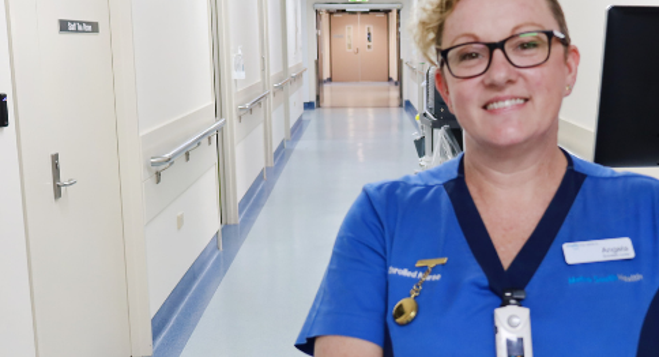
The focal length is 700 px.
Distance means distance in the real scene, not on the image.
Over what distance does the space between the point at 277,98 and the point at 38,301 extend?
275 inches

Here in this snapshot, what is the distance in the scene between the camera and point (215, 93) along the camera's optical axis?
560 cm

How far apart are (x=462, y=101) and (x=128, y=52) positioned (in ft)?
7.70

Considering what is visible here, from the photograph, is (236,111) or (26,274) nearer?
(26,274)

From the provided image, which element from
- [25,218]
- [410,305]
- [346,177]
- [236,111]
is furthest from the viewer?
[346,177]

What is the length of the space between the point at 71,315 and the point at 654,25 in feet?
7.39

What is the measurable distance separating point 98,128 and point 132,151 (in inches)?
11.4

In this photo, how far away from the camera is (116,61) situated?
10.4 feet

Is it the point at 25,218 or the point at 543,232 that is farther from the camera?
the point at 25,218

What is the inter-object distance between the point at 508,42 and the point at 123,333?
8.78 ft

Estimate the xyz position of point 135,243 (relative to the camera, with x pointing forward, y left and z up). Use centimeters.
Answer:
(334, 90, -30)

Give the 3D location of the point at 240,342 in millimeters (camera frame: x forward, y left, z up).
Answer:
(3479, 429, -798)

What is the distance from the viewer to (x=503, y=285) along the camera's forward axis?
3.53 feet

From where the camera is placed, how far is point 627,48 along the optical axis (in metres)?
1.48

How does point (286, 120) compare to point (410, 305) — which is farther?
point (286, 120)

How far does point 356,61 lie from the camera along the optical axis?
22.0 meters

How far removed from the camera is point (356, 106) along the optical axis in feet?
48.2

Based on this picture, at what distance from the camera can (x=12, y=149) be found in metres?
2.22

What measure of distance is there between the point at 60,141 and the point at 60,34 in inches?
15.2

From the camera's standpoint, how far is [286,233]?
17.6ft

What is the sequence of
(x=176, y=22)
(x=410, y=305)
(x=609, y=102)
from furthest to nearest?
(x=176, y=22), (x=609, y=102), (x=410, y=305)

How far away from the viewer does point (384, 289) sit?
45.1 inches

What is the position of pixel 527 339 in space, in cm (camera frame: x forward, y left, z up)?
(102, -29, -24)
